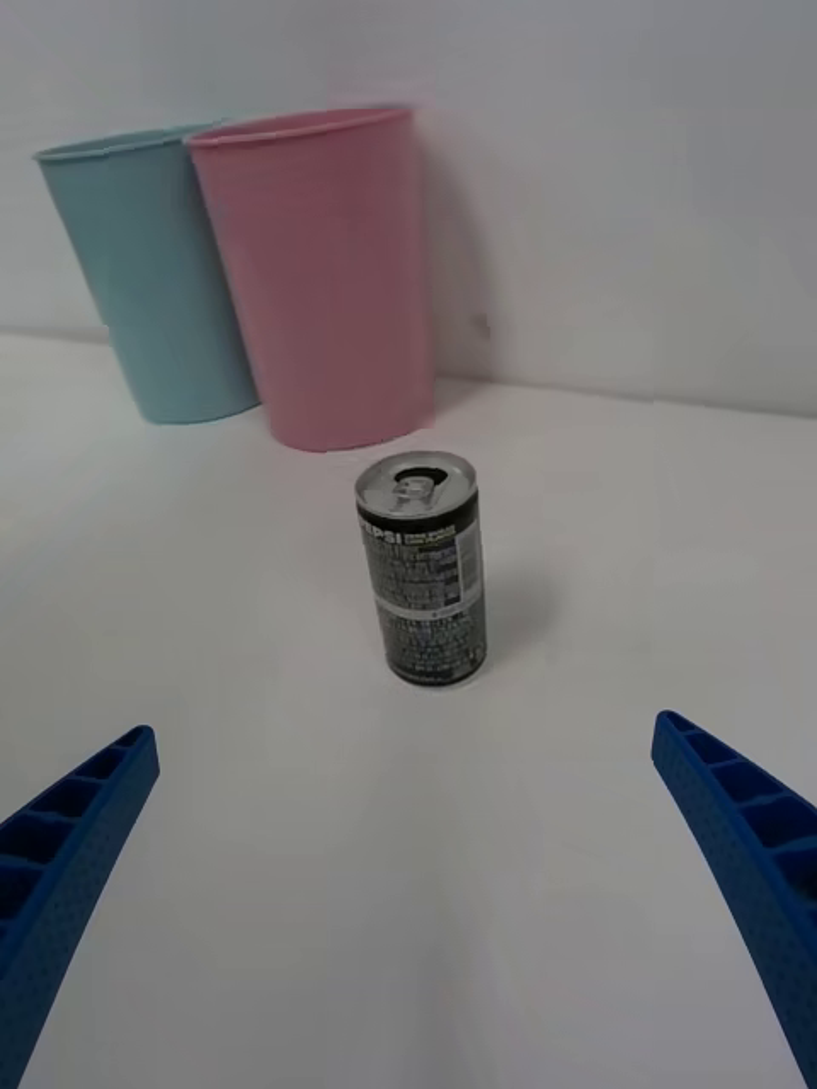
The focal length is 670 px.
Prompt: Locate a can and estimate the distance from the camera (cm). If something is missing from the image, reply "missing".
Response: (424, 565), 27.9 centimetres

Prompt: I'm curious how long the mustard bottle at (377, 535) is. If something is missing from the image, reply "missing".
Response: missing

